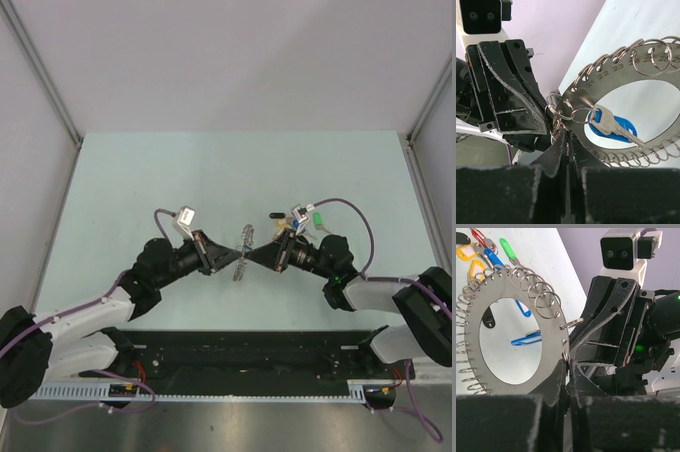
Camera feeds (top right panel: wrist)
> The spot at [605, 158] is how far from the spot at [579, 119]? Use cm.
6.5cm
> 8.6cm: is the spot at [496, 19] farther than that from the camera? (Y/N)
Y
> which is nearer, the spot at [487, 95] or the spot at [534, 59]
the spot at [487, 95]
> What distance separates the spot at [464, 78] from the camera? Use cm.
24.4cm
